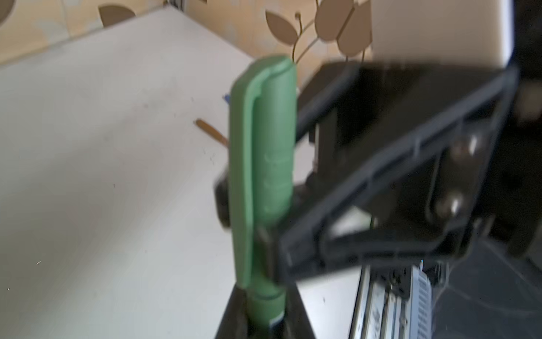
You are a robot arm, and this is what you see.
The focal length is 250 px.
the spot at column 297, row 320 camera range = 2.8 inches.
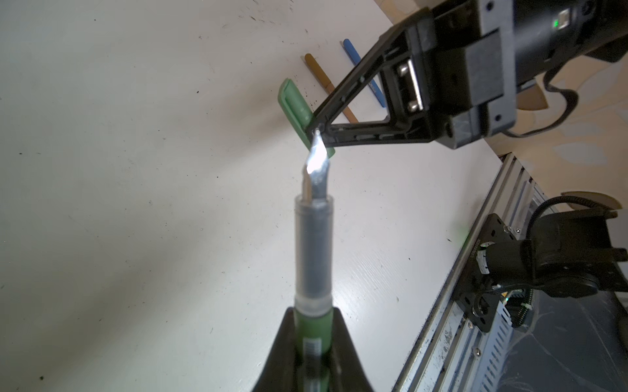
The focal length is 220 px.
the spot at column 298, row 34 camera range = 14.7 inches.
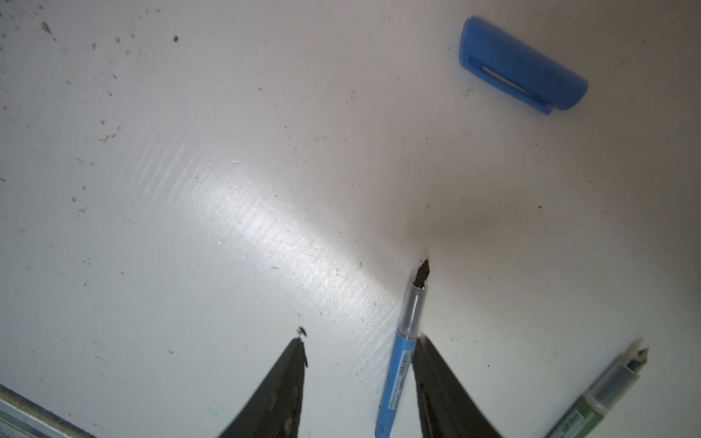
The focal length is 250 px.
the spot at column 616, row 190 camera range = 5.0 inches.
